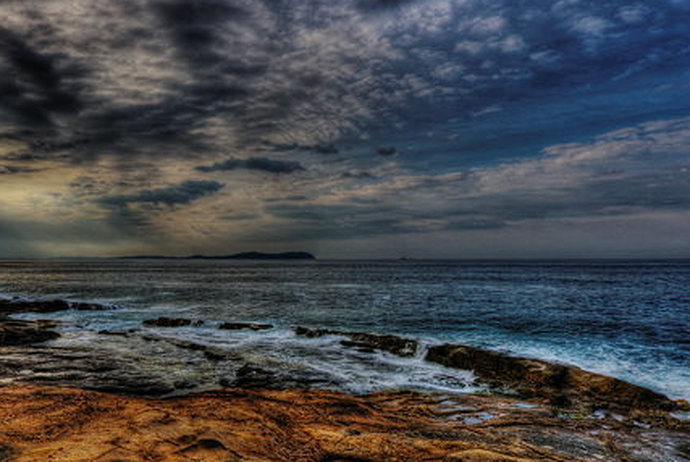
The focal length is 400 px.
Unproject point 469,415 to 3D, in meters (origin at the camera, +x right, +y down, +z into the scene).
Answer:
(3.27, 5.19, 11.93)

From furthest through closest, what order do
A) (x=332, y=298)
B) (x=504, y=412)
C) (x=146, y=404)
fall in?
(x=332, y=298), (x=504, y=412), (x=146, y=404)

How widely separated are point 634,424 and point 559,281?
235 feet

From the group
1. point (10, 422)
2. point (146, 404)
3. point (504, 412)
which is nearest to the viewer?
point (10, 422)

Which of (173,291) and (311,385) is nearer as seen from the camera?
(311,385)

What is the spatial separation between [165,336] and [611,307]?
131ft

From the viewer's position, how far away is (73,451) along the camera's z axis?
6.29 metres

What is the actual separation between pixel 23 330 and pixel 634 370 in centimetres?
2942

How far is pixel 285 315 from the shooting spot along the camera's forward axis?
33.7 metres

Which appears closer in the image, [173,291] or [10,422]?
[10,422]

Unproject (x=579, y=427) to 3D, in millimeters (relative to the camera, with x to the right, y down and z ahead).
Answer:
(5885, 5154, 11691)

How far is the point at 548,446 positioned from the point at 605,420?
3.74 meters

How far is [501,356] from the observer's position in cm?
1863

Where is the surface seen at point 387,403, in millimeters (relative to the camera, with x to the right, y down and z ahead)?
(1107, 5328, 12704)

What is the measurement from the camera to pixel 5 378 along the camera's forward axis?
11397 millimetres

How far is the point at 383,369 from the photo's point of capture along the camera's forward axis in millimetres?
17790

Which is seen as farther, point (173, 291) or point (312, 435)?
point (173, 291)

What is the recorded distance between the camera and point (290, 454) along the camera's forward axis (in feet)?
24.7

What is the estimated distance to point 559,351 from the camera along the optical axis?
75.4ft

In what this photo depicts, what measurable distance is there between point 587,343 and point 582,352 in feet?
9.68

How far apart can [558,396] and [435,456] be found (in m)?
8.64

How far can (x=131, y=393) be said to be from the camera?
11.5 metres

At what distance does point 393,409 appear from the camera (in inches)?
472
